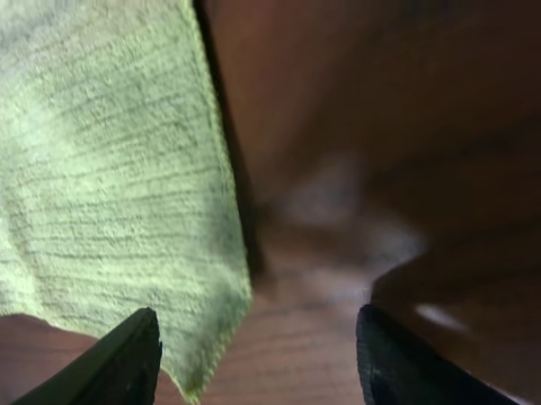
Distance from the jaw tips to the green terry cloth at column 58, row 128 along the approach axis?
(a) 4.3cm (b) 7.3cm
b
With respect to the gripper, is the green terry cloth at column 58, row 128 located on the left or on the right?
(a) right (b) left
b
